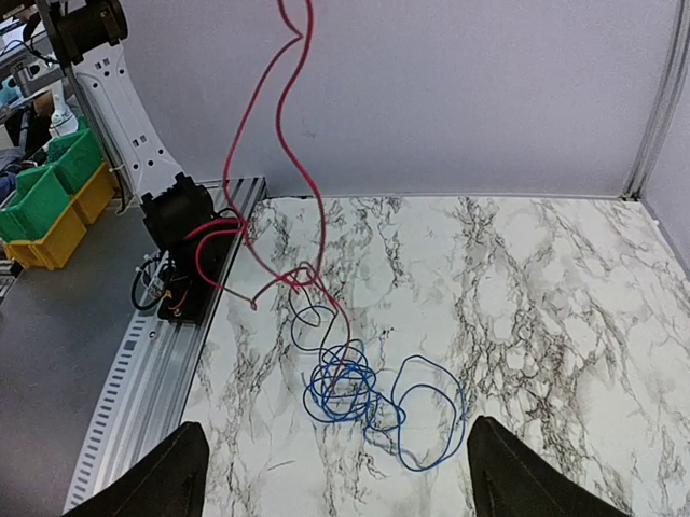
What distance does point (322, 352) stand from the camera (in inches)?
16.00

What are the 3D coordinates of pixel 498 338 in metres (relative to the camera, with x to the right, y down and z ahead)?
(0.185, 0.094, 0.390)

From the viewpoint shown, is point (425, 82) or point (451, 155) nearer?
point (425, 82)

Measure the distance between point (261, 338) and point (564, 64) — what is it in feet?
1.941

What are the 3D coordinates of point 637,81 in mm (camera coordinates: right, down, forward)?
(503, -291, 429)

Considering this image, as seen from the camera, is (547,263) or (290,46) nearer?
(547,263)

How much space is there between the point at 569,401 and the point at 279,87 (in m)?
0.589

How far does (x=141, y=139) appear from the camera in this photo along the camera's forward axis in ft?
1.215

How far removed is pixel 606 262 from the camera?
44.1cm

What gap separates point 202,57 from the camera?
518 millimetres

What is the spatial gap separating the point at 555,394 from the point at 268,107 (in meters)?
0.578

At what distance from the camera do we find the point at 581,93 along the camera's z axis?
47.2 cm

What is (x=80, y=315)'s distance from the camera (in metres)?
0.485

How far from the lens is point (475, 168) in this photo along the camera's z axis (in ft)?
1.992

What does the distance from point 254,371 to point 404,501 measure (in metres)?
0.212

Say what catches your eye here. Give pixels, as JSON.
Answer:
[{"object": "red cable", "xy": [279, 116]}]

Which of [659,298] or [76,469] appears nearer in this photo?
[76,469]

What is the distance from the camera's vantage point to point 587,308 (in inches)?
15.59
